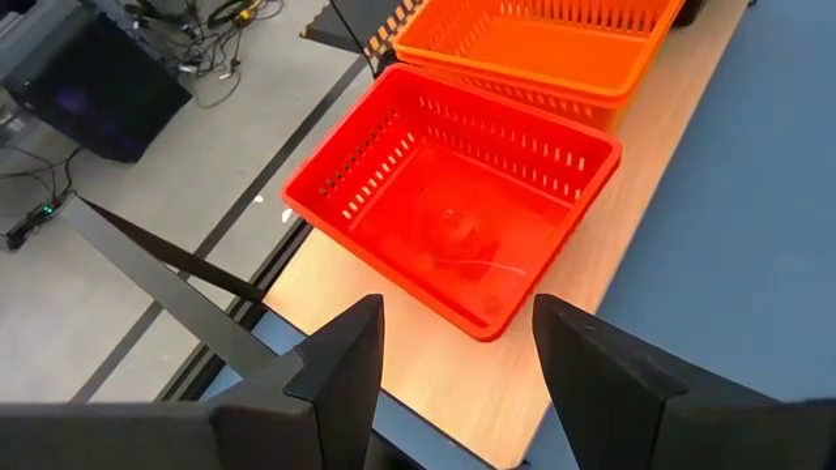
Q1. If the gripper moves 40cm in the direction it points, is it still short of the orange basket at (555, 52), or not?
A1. no

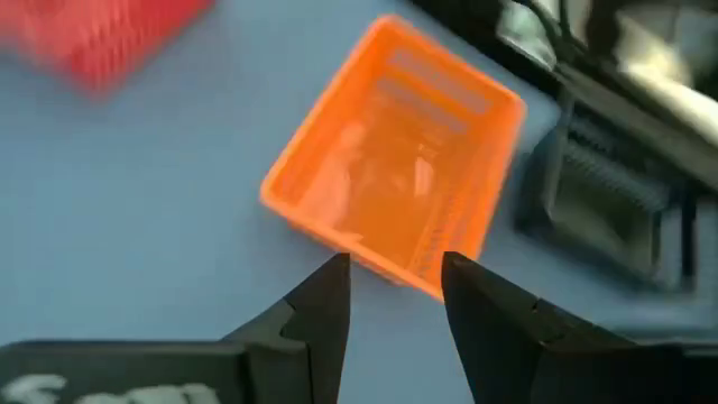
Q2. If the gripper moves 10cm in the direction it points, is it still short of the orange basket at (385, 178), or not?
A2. yes

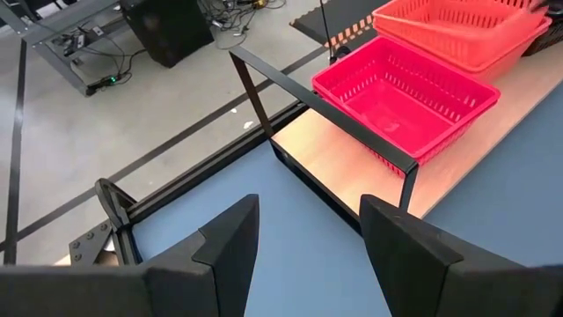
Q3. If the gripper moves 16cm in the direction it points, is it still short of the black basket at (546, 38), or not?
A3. yes

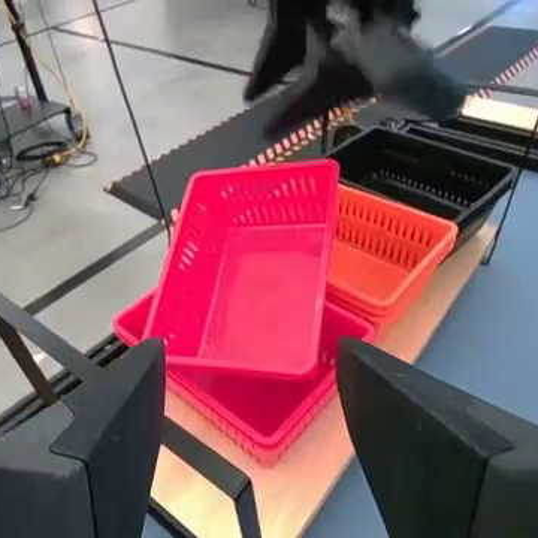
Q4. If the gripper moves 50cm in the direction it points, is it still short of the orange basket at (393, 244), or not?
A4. no

